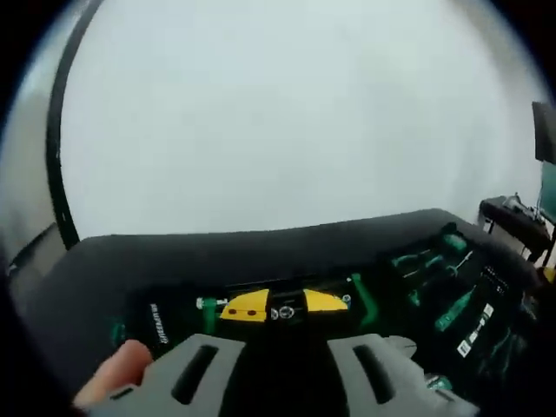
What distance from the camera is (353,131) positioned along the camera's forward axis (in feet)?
1.174

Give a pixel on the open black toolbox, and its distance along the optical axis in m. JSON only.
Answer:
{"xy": [408, 286], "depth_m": 0.168}

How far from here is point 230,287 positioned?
18.5cm

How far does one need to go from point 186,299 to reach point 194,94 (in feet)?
1.122

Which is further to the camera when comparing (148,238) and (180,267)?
(148,238)

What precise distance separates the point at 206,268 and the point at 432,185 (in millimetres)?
670

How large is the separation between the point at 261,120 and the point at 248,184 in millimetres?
129

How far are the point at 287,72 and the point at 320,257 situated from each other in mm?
344

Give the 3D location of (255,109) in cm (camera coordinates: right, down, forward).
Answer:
(-4.9, -18.5, 31.1)

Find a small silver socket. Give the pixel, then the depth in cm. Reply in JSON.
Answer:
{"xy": [287, 313], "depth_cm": 15.0}

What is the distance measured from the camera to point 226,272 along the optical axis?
8.87 inches

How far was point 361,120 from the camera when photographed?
35.2 cm

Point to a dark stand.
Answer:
(517, 221)

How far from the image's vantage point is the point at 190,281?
197mm

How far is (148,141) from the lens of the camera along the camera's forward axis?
11.11 inches

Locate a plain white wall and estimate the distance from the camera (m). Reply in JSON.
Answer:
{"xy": [278, 112], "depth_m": 0.320}

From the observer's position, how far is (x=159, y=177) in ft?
1.031

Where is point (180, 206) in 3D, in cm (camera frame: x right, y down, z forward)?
(-21.3, -0.3, 34.4)

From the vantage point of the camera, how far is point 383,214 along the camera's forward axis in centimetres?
44.7

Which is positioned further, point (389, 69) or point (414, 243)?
point (389, 69)
